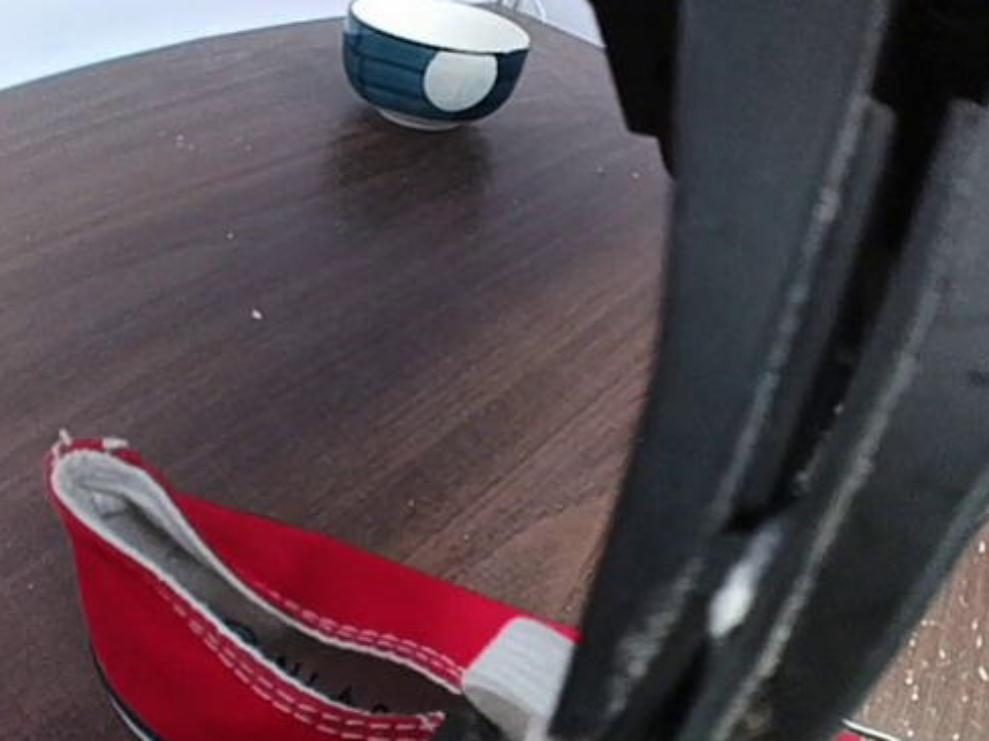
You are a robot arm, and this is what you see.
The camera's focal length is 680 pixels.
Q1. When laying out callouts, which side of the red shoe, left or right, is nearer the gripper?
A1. right

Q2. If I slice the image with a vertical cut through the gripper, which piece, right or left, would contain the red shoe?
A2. left

